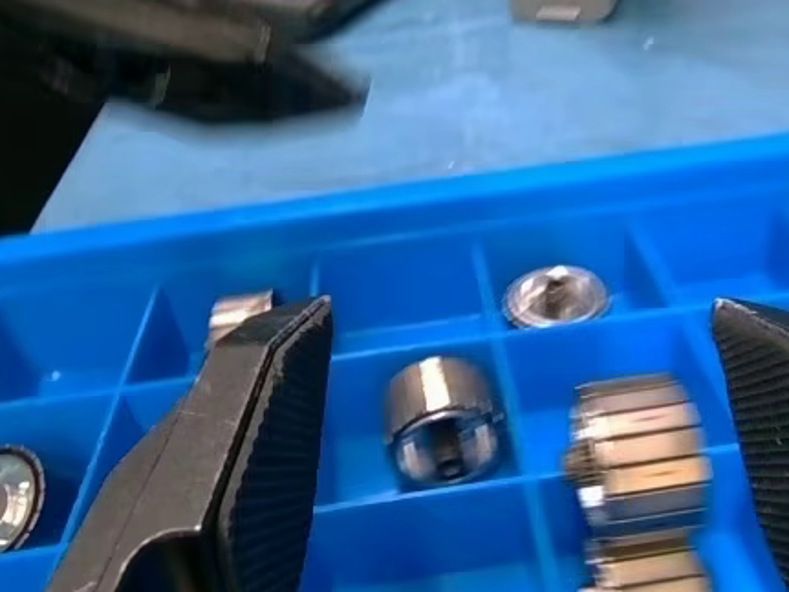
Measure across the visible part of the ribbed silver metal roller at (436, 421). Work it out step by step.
Real span ≈ 3.0 cm
Edges: (387, 421), (498, 421)
Span in the image = 498 − 387 = 111 px
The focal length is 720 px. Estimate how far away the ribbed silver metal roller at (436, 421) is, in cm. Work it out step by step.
Distance from the camera = focal length × real span ÷ span in the image = 720 × 3.0 ÷ 111 = 19.5 cm
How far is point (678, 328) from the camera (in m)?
0.212
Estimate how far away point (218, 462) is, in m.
0.065
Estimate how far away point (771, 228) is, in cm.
25.4
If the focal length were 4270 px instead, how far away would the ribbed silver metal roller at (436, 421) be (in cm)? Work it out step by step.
Distance from the camera = focal length × real span ÷ span in the image = 4270 × 3.0 ÷ 111 = 115.4 cm
